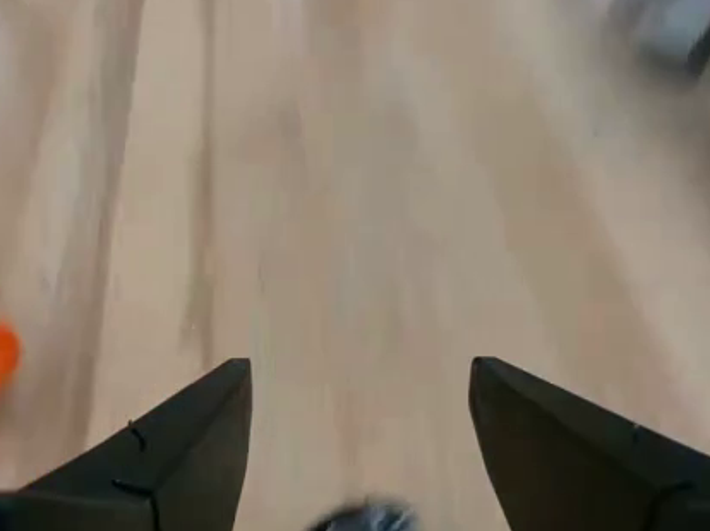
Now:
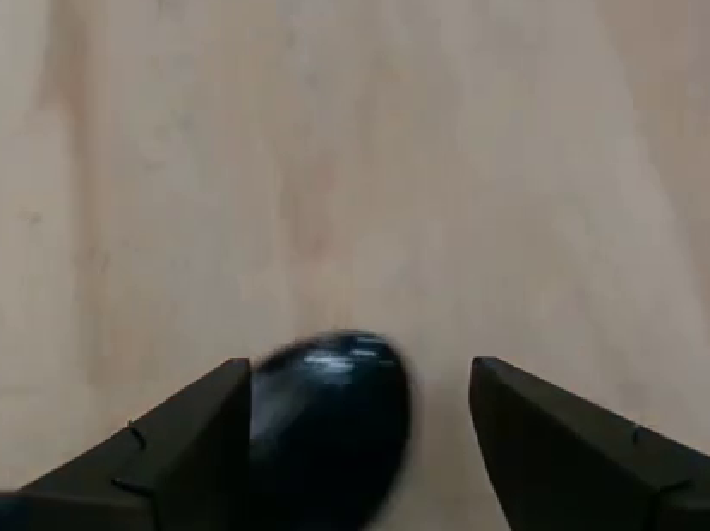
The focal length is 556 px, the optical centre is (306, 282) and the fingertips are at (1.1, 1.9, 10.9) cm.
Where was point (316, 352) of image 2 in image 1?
[358, 516]
